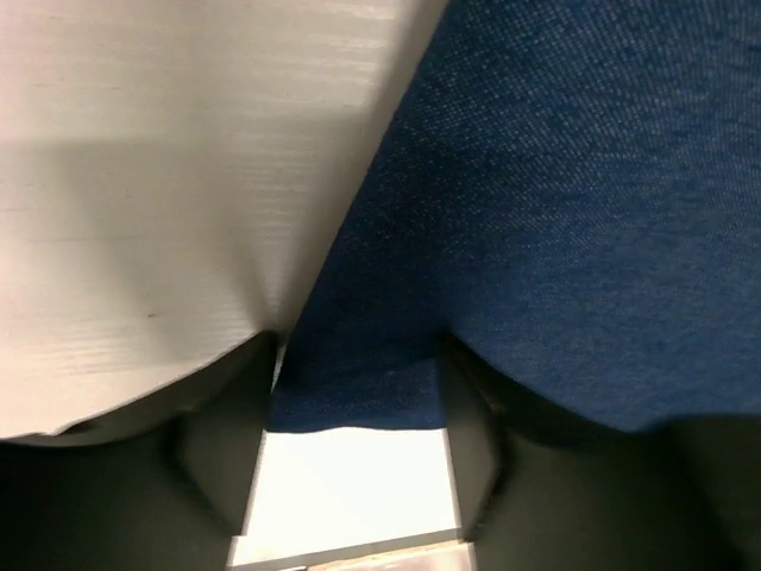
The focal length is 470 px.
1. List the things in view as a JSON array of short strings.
["dark blue fabric", "pale flat surface", "two dark gripper fingers"]
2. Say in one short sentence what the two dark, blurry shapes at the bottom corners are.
They are the fingers of the gripper.
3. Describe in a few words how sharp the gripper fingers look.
Blurry and out of focus.
